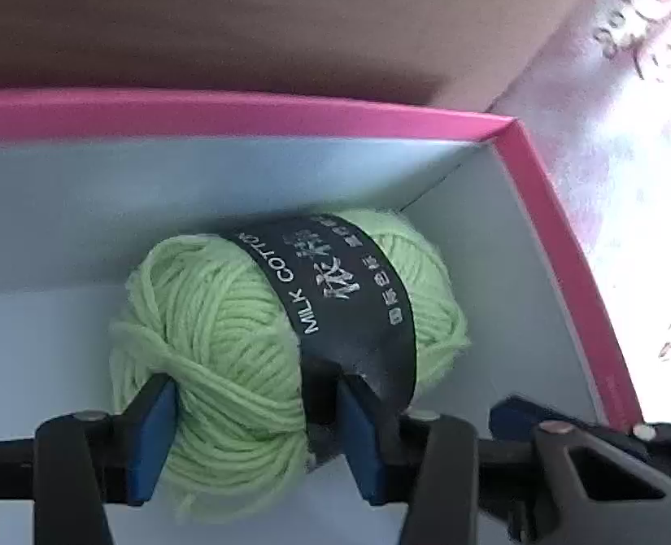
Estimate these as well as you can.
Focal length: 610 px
**Tell me the distance from the camera to the yarn ball at pixel column 286, row 347.**
The camera sees the yarn ball at pixel column 286, row 347 at a depth of 14.7 cm.

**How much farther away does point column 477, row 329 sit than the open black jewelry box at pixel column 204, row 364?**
I don't see an open black jewelry box.

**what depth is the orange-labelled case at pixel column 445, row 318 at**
I can't tell, because I don't see any orange-labelled case.

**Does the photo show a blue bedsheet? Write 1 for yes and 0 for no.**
0

**What is the distance between the camera and point column 549, row 350?**
The distance between the lens and point column 549, row 350 is 18.2 cm.

**Using depth, how far is the box at pixel column 99, row 121 from point column 594, row 102?**
A straight line from the box at pixel column 99, row 121 to point column 594, row 102 would be 20.4 cm long.

